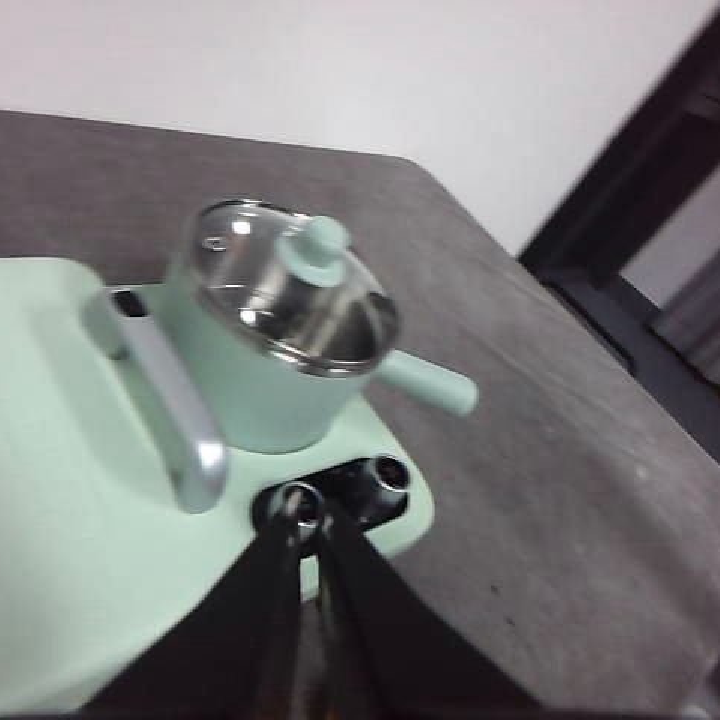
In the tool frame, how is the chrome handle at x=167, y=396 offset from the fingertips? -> 7.5 cm to the left; 7.0 cm down; 21.8 cm forward
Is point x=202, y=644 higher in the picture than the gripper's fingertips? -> no
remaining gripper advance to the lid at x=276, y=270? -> 31.2 cm
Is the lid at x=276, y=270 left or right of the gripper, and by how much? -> 2.2 cm to the left
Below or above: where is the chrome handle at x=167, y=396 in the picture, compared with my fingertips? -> above
